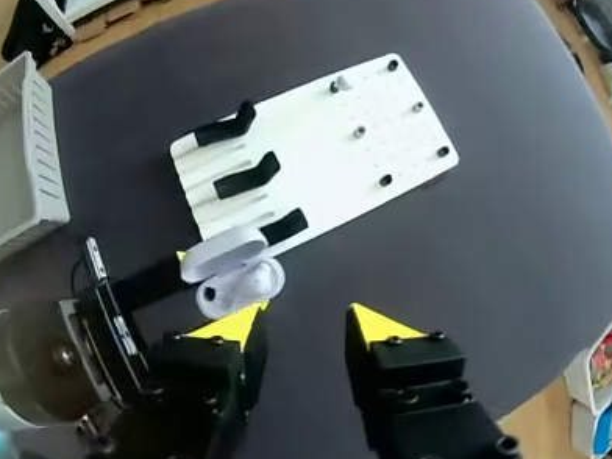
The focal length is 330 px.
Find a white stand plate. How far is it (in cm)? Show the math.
Position in the image: (333, 169)
Opposite edges: (284, 92), (342, 223)
Span in pixels = √((342 - 284)² + (223 - 92)²) = 143 px
True span ≈ 16.0 cm
Depth = focal length · true span / span in pixels = 330 · 16.0 / 143 = 36.9 cm
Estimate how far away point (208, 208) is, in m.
0.33
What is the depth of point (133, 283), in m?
0.17
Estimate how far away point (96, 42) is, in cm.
115.4
